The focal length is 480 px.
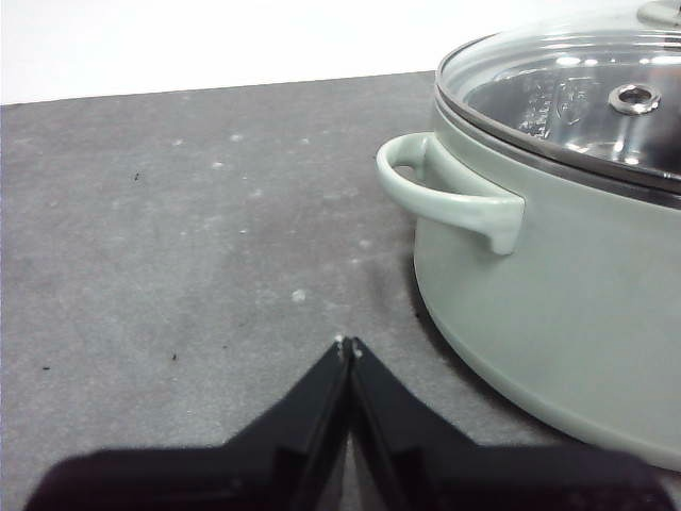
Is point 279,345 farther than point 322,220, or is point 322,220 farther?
point 322,220

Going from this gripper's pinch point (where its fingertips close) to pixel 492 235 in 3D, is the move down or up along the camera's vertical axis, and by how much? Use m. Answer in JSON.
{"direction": "up", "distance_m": 0.035}

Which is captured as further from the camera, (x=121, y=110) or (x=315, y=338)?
(x=121, y=110)

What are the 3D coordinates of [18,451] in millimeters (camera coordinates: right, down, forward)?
(-162, 96, 237)

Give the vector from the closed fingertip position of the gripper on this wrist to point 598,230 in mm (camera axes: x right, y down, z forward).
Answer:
(83, -35, 29)

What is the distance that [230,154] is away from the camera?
51.5 centimetres

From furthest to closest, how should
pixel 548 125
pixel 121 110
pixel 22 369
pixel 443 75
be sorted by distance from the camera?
pixel 121 110 → pixel 548 125 → pixel 22 369 → pixel 443 75

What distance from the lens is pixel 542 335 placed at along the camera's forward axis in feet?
0.650

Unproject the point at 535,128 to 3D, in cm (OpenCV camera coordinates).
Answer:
(12.0, -8.2, 31.1)

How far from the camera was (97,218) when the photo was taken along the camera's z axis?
415mm

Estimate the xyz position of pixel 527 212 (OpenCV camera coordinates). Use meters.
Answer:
(0.065, -0.016, 0.176)

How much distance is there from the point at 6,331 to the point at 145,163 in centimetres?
24.4

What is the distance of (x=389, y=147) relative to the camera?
216 mm

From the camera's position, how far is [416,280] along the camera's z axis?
318 millimetres

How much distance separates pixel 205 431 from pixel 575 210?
197 mm

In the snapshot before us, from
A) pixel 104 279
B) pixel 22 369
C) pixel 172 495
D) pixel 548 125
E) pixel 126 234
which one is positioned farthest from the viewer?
pixel 126 234

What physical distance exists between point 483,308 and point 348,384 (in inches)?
4.95

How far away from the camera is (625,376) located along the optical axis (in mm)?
182

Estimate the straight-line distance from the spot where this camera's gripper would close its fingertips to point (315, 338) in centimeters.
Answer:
16.2

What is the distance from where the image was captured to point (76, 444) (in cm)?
23.9

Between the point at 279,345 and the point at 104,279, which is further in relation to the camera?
the point at 104,279

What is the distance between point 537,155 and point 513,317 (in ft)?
0.235

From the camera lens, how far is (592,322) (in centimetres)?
17.9

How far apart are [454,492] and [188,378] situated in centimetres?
24.4

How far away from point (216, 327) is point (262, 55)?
1.702 ft

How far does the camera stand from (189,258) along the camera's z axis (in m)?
0.364

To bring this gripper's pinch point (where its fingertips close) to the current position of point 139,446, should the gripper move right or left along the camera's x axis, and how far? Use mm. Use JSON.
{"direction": "left", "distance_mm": 102}
